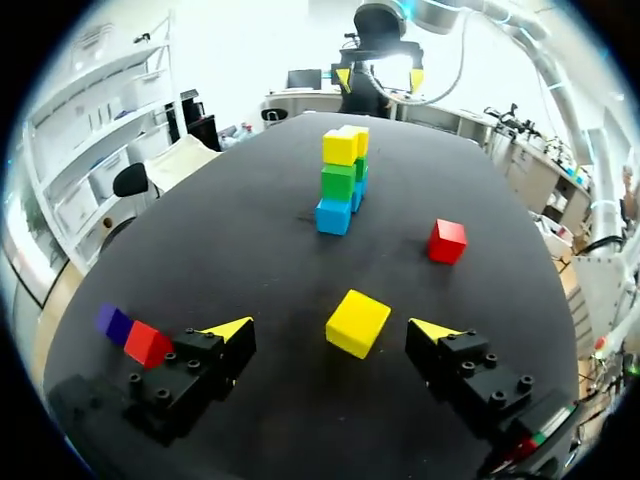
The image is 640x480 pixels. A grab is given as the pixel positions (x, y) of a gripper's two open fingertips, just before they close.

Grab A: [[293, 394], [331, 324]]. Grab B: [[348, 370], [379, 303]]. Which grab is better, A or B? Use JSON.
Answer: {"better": "B", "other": "finger_hits_object"}

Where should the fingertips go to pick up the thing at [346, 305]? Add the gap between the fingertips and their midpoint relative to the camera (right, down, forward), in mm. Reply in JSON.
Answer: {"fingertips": [[324, 313], [388, 347]], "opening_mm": 53, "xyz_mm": [18, 61, 139]}

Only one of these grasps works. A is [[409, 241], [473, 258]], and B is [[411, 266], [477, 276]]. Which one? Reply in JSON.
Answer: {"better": "A", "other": "misses"}

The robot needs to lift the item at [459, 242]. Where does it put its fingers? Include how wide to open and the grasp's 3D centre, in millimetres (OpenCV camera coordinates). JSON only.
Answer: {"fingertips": [[420, 242], [465, 253]], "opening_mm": 53, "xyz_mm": [118, 4, 197]}

